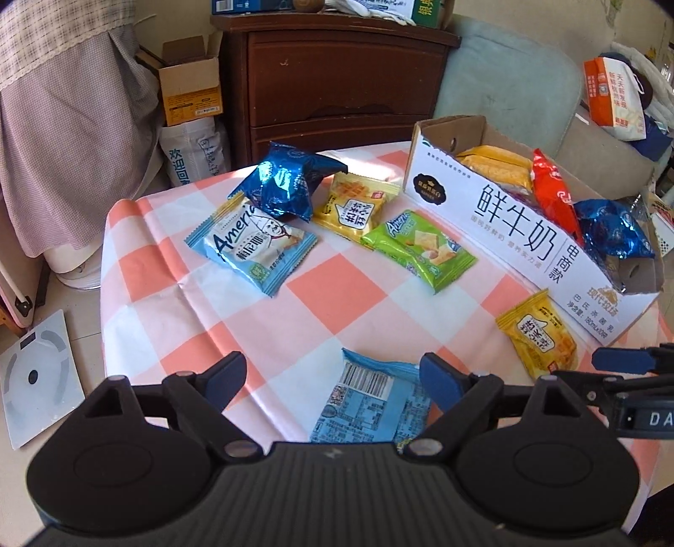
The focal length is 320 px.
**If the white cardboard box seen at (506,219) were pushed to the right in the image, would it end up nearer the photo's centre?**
no

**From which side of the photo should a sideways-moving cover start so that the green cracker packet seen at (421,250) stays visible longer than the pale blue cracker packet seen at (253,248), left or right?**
left

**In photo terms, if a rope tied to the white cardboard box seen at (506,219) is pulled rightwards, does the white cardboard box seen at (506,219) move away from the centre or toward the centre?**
away from the centre

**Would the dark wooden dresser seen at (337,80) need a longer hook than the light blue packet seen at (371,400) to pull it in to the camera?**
yes

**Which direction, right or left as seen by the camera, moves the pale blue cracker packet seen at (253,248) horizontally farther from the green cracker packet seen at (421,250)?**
left

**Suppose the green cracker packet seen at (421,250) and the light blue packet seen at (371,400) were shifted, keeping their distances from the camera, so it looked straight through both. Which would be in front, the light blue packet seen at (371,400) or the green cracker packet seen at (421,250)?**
the light blue packet

